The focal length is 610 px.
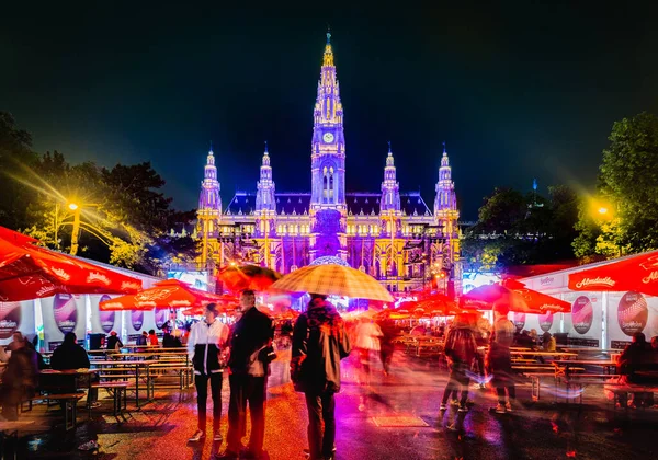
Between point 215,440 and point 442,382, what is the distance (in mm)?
9894

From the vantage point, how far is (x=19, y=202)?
27.9 m

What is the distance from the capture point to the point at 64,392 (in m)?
10.8

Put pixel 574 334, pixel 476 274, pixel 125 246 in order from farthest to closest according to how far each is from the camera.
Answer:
pixel 476 274, pixel 125 246, pixel 574 334

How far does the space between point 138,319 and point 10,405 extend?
21422 millimetres

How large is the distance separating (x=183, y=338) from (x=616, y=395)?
54.1 ft

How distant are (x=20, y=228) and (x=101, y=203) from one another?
4.38m

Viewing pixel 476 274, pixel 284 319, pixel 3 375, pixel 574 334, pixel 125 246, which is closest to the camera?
pixel 3 375

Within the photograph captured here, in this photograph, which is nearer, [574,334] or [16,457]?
[16,457]

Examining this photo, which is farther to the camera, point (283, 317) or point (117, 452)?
point (283, 317)

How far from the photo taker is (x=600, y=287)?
10.5 metres

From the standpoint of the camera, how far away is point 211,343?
8.94 meters

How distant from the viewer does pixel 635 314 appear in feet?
72.6

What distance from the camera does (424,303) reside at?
25.7 metres

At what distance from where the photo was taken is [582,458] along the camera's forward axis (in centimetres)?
783

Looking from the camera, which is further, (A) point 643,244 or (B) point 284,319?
(B) point 284,319

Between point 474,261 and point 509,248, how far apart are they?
5642 mm

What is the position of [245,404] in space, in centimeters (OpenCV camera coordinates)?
(-116, 242, 840)

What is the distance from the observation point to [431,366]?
23406 millimetres

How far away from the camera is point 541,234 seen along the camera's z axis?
5491cm

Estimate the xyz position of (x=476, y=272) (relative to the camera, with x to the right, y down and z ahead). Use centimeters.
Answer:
(1292, 370, 5312)

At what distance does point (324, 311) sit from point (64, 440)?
15.3ft

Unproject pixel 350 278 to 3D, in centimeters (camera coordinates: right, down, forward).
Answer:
(31, 70, 867)
